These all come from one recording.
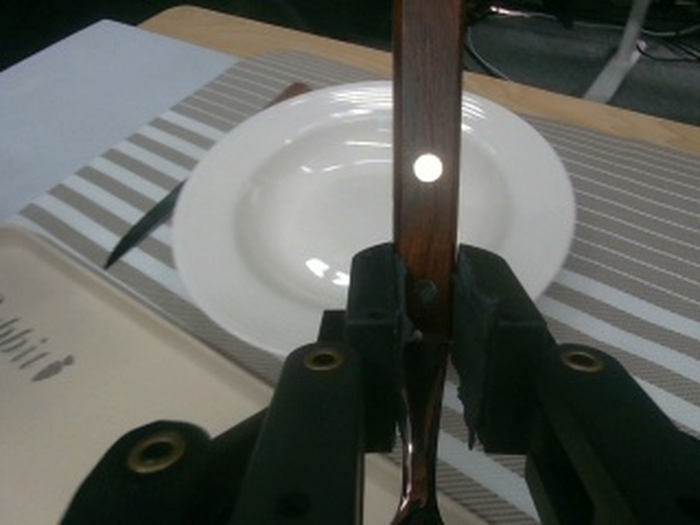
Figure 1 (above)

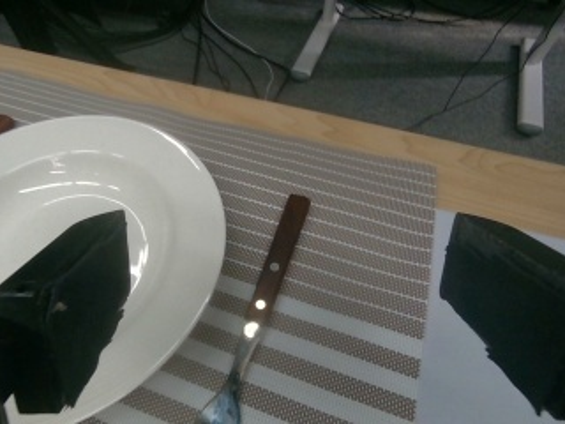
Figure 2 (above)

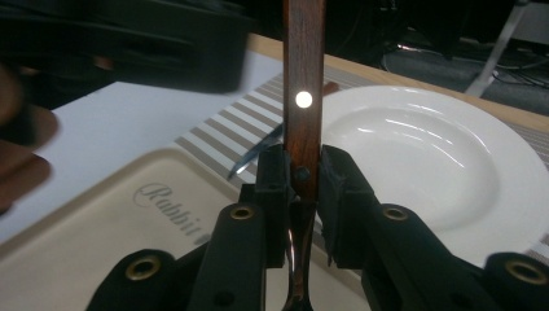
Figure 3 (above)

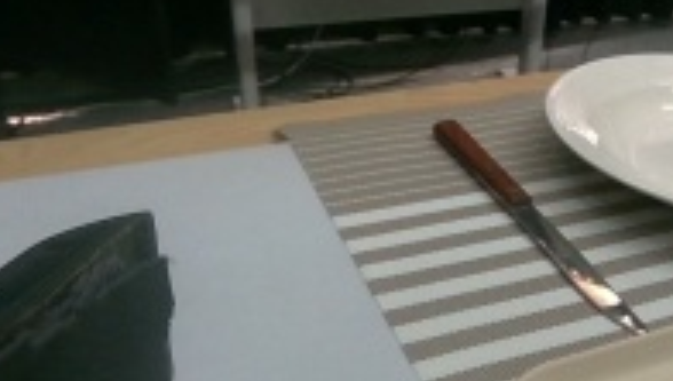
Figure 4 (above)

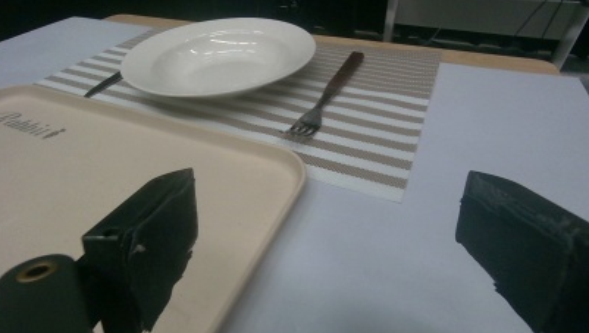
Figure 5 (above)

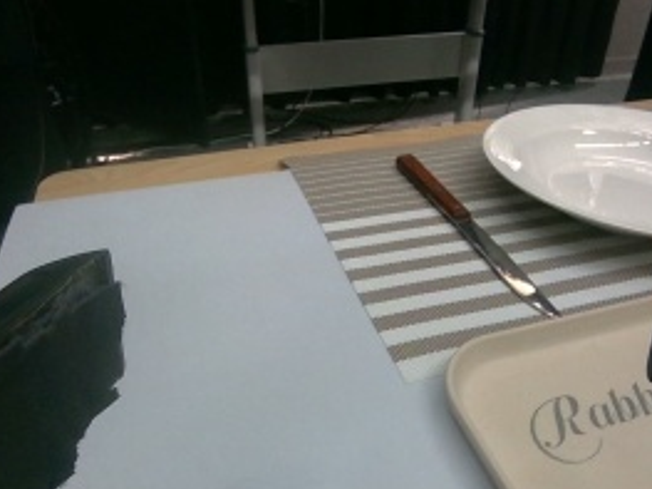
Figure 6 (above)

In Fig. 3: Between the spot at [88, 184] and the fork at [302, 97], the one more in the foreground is the fork at [302, 97].
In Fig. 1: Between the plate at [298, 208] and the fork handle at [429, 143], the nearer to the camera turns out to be the fork handle.
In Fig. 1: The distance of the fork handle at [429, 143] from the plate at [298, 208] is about 8.2 inches.
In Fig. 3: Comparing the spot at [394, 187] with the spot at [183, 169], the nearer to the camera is the spot at [394, 187].
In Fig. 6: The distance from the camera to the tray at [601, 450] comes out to 8.6 inches.
